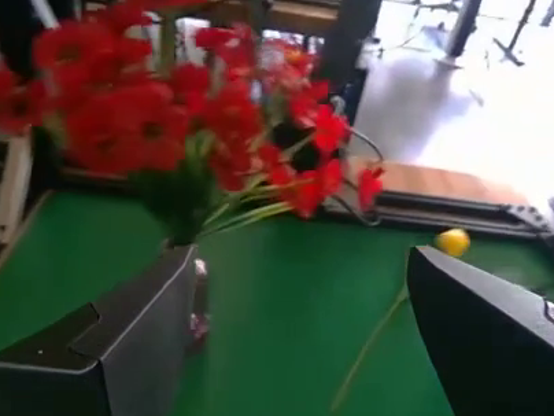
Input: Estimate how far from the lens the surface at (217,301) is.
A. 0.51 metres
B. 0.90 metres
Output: A. 0.51 metres
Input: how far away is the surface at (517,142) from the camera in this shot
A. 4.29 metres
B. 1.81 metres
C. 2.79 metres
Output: C. 2.79 metres
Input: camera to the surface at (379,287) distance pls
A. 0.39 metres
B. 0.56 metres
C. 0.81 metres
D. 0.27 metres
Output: B. 0.56 metres
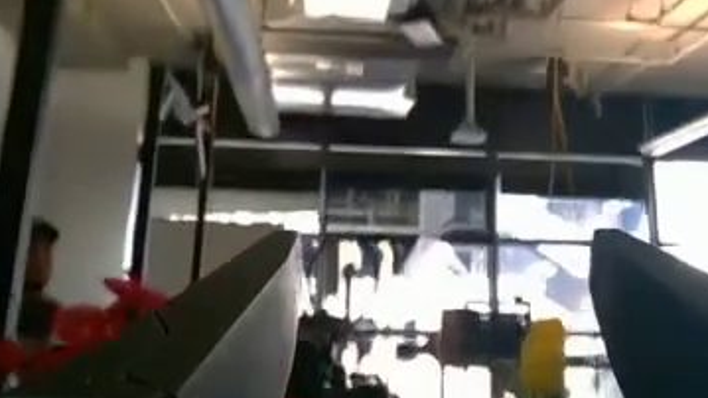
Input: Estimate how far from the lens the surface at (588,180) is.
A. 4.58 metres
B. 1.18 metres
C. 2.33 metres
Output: A. 4.58 metres
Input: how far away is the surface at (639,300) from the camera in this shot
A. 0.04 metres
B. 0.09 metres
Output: B. 0.09 metres
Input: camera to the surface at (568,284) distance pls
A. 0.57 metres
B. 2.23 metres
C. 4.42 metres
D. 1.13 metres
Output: C. 4.42 metres
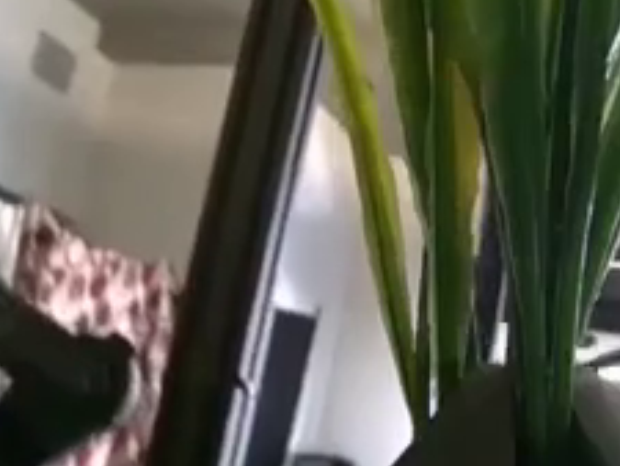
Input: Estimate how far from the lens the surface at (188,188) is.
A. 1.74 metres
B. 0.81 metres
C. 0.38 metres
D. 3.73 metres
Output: D. 3.73 metres
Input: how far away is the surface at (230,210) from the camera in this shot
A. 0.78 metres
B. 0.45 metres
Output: B. 0.45 metres
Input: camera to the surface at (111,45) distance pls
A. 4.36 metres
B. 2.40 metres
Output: A. 4.36 metres
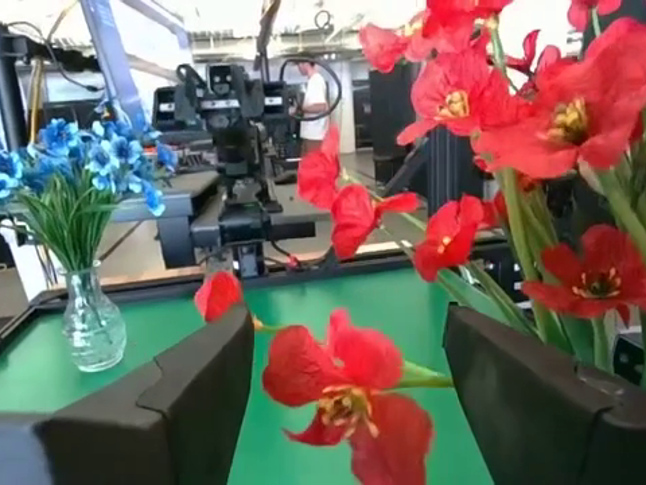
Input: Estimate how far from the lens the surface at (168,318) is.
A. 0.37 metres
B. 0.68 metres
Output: B. 0.68 metres
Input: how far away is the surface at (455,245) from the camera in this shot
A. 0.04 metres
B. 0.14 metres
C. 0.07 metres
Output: B. 0.14 metres
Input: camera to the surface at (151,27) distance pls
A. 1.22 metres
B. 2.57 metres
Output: A. 1.22 metres
